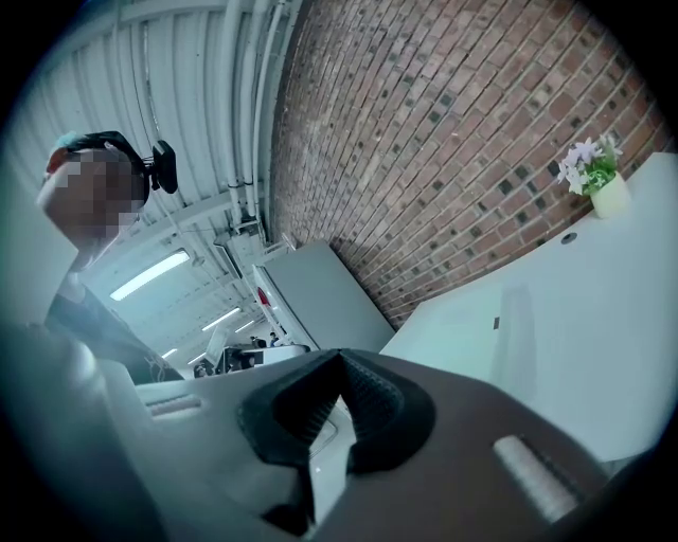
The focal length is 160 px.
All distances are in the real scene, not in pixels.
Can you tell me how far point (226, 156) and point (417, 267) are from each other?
5.474ft

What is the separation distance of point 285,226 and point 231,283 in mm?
2247

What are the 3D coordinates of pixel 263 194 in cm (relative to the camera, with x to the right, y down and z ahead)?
(-97.4, -99.5, 187.3)

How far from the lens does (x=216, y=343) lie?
222mm

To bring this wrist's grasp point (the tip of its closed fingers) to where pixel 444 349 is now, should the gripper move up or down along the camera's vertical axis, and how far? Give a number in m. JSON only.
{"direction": "down", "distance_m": 0.173}

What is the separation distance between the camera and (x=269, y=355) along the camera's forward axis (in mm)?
190

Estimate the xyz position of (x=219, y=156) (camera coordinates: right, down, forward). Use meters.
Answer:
(-1.243, -1.205, 1.251)

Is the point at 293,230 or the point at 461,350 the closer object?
the point at 461,350

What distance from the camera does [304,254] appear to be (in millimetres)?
1102

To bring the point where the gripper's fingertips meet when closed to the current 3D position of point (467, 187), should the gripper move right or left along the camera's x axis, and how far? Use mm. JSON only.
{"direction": "right", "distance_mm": 483}

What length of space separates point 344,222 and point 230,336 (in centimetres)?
96.6

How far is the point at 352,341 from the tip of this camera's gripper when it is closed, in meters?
0.93

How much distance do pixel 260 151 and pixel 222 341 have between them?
5.831 feet

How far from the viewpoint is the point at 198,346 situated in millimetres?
3386

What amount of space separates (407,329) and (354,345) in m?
0.39

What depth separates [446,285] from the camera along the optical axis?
709mm

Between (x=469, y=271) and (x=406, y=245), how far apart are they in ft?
1.08

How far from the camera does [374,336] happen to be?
1017 millimetres

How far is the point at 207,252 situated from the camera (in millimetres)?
2193

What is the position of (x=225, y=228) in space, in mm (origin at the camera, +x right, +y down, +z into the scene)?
(-1708, -644, 2105)

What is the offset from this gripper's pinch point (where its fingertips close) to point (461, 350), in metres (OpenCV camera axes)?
(0.323, 0.154, 0.223)

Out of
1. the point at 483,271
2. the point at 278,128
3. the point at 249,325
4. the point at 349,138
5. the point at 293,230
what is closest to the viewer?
the point at 483,271

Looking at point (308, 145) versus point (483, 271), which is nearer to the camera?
point (483, 271)

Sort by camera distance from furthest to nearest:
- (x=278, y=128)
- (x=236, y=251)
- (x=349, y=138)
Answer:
(x=236, y=251) → (x=278, y=128) → (x=349, y=138)

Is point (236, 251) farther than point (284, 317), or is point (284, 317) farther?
point (236, 251)

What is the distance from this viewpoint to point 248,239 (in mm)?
2214

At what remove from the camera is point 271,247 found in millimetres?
1659
